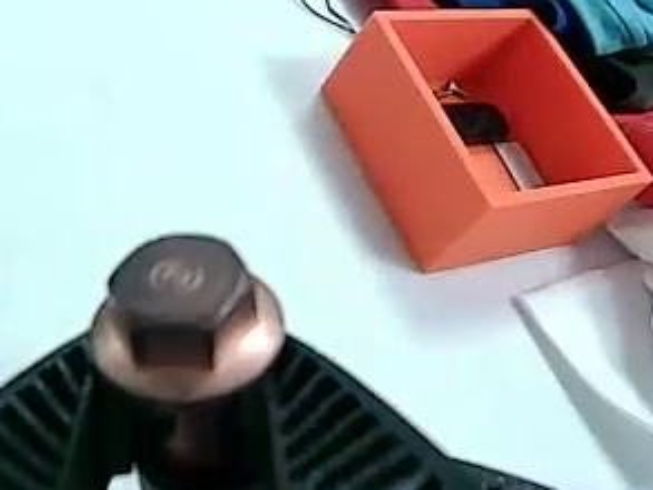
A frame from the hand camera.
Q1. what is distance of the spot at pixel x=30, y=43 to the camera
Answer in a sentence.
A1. From where the picture was taken, the spot at pixel x=30, y=43 is about 39 centimeters away.

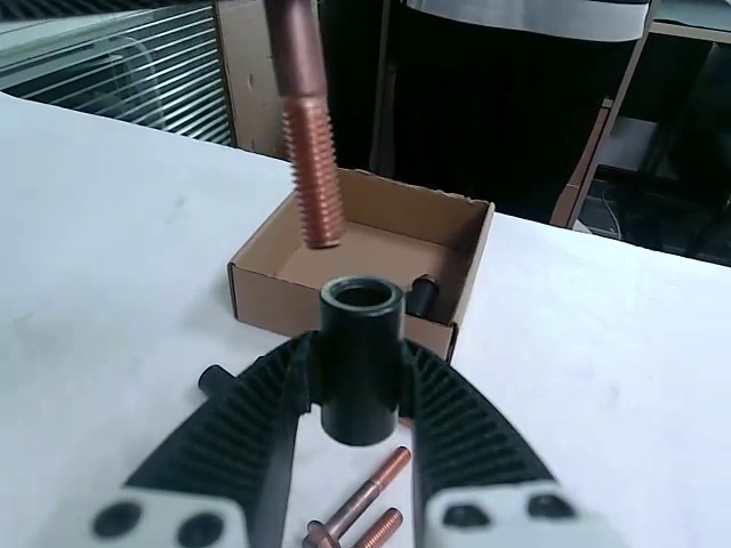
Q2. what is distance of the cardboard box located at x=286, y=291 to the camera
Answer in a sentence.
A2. From where the picture was taken, the cardboard box located at x=286, y=291 is about 33 centimeters away.

